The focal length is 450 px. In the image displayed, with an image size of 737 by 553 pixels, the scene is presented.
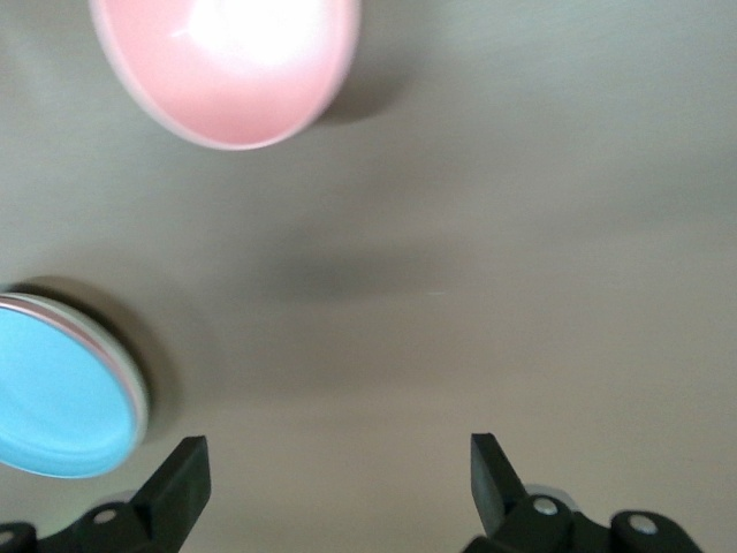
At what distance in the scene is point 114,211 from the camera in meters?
0.349

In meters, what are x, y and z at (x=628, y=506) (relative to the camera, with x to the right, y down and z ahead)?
(0.229, 0.203, 0.393)

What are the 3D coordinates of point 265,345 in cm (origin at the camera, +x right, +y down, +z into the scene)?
(-9.1, 5.7, 38.3)

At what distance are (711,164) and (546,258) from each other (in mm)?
107

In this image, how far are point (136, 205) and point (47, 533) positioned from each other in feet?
1.796

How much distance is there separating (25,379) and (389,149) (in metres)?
0.408

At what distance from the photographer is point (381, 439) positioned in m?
0.410

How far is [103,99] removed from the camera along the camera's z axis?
0.309 m

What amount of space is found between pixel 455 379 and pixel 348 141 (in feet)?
0.672

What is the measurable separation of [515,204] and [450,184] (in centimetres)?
4.4

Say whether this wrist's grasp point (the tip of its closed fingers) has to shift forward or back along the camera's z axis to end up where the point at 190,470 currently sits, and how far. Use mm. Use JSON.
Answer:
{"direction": "back", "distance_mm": 31}

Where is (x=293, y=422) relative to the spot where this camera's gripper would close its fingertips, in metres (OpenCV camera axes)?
(-0.063, 0.076, 0.256)

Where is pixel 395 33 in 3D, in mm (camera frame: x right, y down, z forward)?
(14, -143, 259)

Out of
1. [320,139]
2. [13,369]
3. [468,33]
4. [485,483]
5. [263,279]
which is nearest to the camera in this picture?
[485,483]

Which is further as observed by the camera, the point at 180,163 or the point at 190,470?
the point at 180,163

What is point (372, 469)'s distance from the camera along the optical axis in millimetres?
431

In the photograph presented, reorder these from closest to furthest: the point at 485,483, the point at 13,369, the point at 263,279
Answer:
the point at 485,483 → the point at 263,279 → the point at 13,369

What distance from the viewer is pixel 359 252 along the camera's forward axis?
328 mm

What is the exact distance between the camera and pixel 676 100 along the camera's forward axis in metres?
0.250

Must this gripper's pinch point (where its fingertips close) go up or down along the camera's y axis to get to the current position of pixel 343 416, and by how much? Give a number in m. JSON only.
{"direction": "down", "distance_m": 0.066}

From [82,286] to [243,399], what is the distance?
174 mm

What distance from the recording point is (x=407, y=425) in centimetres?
39.7

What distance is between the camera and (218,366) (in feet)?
1.329

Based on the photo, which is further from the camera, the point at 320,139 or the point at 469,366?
the point at 469,366

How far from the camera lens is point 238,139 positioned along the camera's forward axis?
26.1 centimetres

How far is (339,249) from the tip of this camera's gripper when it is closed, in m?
0.185

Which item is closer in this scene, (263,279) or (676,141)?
(676,141)
